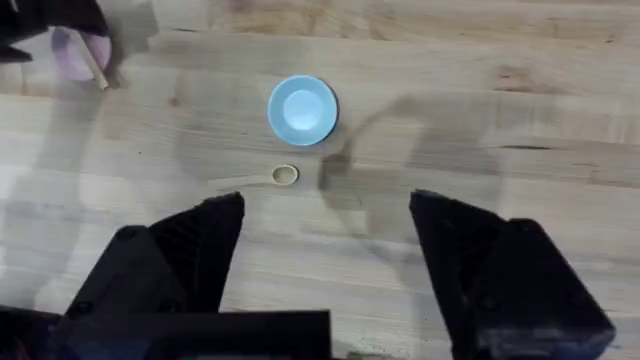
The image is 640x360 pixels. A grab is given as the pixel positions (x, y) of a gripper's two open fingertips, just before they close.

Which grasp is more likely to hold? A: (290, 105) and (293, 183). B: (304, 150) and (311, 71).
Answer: B

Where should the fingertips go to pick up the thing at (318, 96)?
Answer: [[293, 149], [314, 72]]

